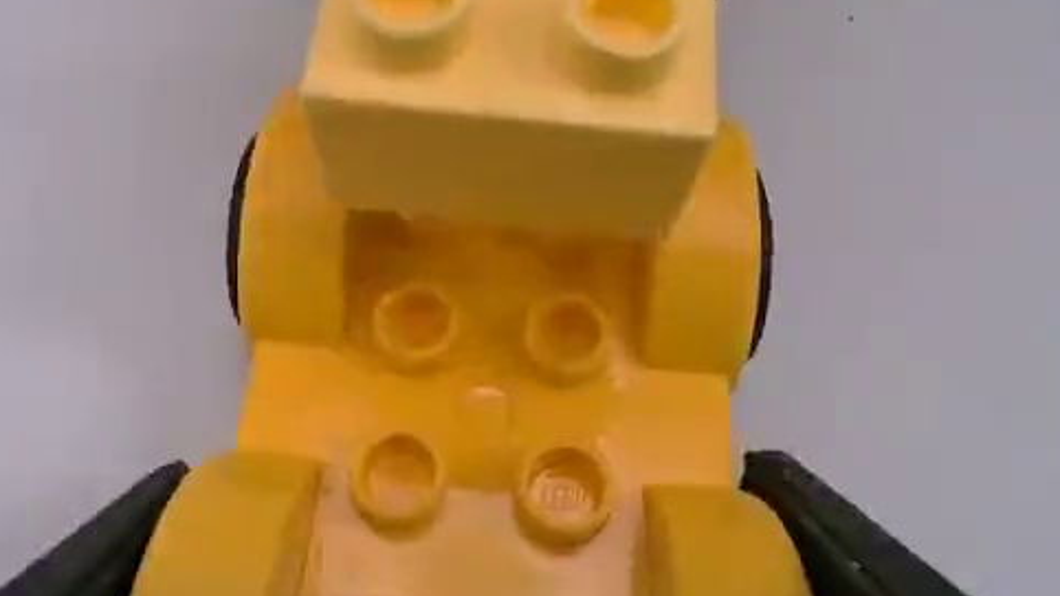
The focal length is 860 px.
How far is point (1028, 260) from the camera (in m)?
0.126
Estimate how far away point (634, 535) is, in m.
0.081
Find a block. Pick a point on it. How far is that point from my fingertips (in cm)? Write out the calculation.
Where the fingertips would meet: at (471, 504), depth ≈ 9.5 cm
Block: at (509, 73), depth ≈ 6.7 cm
Forward = object depth - fingertip depth = 6.7 - 9.5 = -2.8 cm
Right of the fingertips ≈ 0.3 cm
Down from the fingertips ≈ -4.4 cm
Total distance = sqrt(forward^2 + right^2 + down^2) = sqrt((-2.8)^2 + 0.3^2 + (-4.4)^2) = 5.2 cm
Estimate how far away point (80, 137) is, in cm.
13.6
